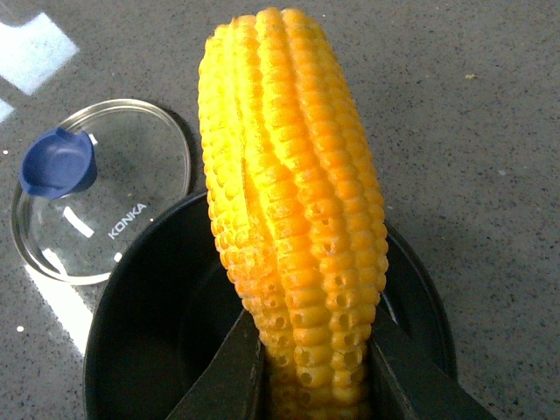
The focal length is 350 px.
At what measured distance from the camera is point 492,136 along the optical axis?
0.794ft

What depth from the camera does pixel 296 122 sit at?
0.078 m

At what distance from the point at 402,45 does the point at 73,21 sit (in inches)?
13.17

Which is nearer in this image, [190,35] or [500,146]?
[500,146]

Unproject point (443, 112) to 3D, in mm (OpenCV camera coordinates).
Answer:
(120, -75, 254)

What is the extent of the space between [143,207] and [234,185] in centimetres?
21.9

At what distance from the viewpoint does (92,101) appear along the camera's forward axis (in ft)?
1.054

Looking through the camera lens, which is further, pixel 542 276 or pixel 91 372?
pixel 542 276

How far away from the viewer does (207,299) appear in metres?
0.232

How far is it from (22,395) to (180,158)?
0.664 ft

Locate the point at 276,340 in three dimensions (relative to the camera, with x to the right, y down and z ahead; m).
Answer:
(-0.001, 0.026, 0.072)

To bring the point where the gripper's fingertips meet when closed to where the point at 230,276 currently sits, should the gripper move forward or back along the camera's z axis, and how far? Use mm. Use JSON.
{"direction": "back", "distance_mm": 20}

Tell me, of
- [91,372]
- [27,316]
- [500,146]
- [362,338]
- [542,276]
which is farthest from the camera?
[27,316]

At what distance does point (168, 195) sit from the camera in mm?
273

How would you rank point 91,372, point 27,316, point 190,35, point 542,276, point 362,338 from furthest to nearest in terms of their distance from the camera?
point 190,35 > point 27,316 > point 542,276 > point 91,372 > point 362,338

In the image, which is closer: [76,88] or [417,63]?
[417,63]

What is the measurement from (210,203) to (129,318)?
136 mm

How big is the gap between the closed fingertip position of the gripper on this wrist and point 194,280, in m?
0.145

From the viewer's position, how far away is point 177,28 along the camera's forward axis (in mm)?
331

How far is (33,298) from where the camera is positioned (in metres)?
0.264

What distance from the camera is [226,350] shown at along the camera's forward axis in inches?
2.81

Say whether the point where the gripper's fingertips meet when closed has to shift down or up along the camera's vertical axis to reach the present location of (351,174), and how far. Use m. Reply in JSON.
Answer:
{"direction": "up", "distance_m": 0.031}

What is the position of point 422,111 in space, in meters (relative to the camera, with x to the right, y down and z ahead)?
(0.106, -0.076, 0.258)

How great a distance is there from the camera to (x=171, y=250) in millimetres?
198

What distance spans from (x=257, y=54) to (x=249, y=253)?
49mm

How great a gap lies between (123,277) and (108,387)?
5.4 cm

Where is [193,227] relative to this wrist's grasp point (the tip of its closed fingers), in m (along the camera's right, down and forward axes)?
(-0.056, -0.015, 0.094)
